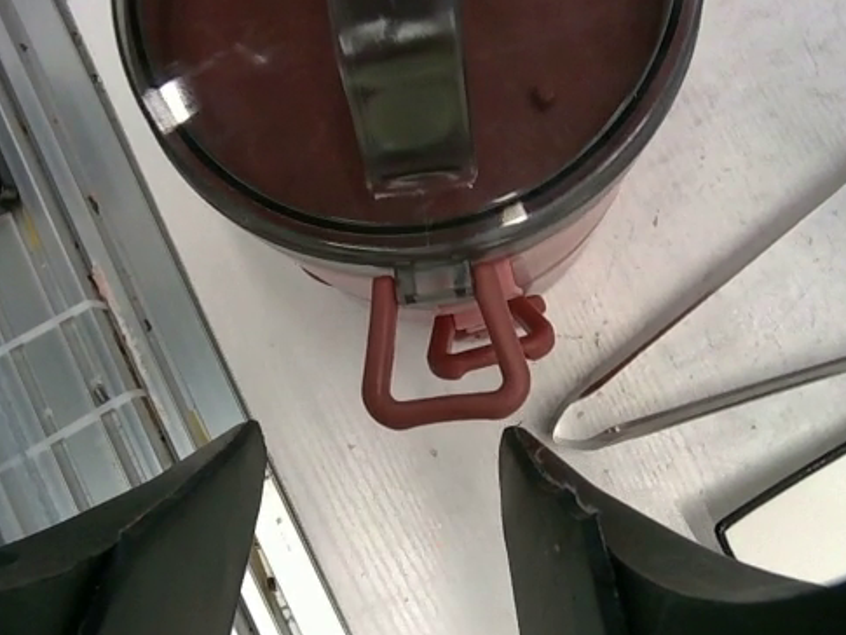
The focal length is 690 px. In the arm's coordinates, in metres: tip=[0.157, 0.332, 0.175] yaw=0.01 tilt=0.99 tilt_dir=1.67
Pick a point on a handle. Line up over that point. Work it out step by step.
Handle: at (503, 351)
Going straight down, the gripper lands at: (442, 436)
Gap right in the picture: about 0.027 m
Gap up in the picture: about 0.021 m
Picture right, in the arm's axes = (cos(yaw), sin(yaw)) = (cos(0.01), sin(0.01)) = (1.000, 0.010)
Picture up, in the arm's axes = (-sin(yaw), cos(yaw)) = (-0.010, 1.000)
Move = gap right * picture right + gap up * picture up = 0.027 * (1.000, 0.010) + 0.021 * (-0.010, 1.000) = (0.027, 0.021) m
Target = tip + move = (0.157, 0.332) + (0.027, 0.021) = (0.184, 0.353) m
Length of the move = sqrt(0.027^2 + 0.021^2) = 0.034 m
Already lined up (within 0.02 m)? 0.034 >= 0.02, so no
